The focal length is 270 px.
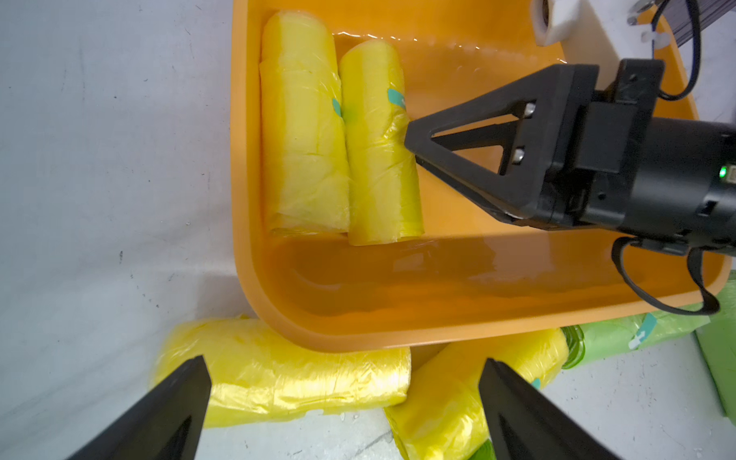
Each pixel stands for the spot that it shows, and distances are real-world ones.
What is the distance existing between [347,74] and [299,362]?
0.175 metres

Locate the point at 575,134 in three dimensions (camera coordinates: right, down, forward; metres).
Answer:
(0.095, -0.041, 0.129)

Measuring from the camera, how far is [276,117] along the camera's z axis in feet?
0.527

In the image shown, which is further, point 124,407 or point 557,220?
point 124,407

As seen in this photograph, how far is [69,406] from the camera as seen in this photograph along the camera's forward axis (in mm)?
154

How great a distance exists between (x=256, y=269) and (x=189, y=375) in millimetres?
53

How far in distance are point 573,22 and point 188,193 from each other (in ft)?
0.903

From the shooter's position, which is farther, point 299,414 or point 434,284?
point 434,284

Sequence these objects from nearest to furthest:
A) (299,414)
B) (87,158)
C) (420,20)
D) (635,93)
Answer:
(635,93)
(299,414)
(87,158)
(420,20)

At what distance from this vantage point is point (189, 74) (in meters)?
0.199

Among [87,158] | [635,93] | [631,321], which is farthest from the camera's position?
[631,321]

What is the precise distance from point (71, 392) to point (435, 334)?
0.701 feet

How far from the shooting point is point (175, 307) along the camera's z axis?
0.175 meters

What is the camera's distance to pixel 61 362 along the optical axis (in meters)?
0.156

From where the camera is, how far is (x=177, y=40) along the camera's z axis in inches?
7.90

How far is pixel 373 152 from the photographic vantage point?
0.175 meters

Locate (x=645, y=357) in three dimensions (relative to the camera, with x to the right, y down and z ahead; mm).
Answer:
(257, 110, 268)

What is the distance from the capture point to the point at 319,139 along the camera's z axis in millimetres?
164

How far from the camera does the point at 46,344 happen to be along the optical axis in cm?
15.5

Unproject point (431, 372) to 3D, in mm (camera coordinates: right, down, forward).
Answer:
(42, 88, 185)

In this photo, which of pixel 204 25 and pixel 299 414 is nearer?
pixel 299 414

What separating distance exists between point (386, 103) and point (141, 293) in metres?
0.198

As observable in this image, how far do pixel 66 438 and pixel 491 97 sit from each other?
0.300 metres
